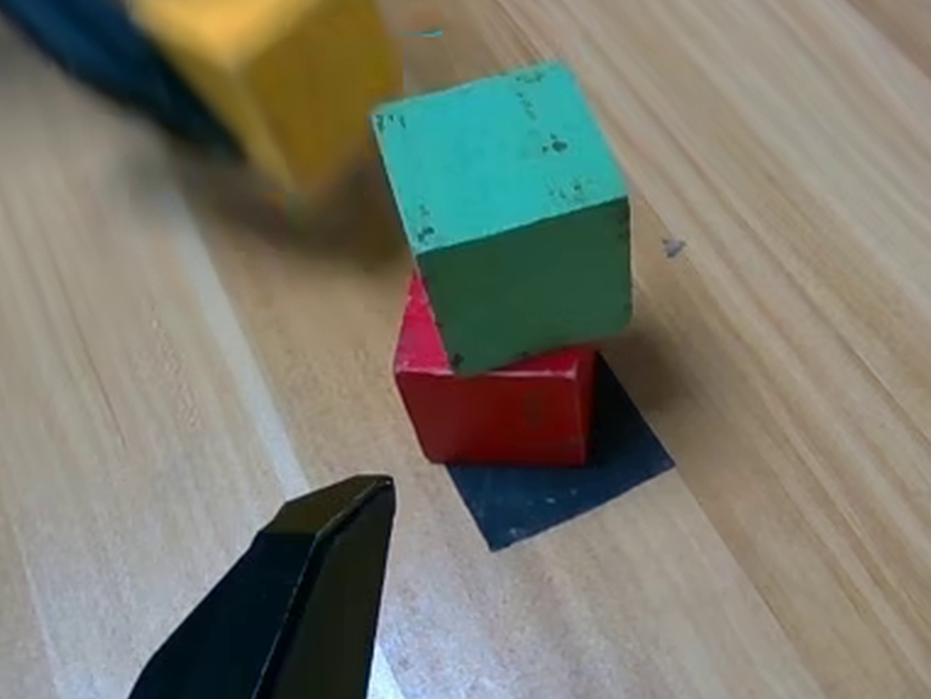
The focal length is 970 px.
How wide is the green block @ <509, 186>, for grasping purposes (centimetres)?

~4.1 centimetres

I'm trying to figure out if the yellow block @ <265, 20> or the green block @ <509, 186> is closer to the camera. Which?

the green block

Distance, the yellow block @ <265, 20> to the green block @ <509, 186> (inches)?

~3.2 inches

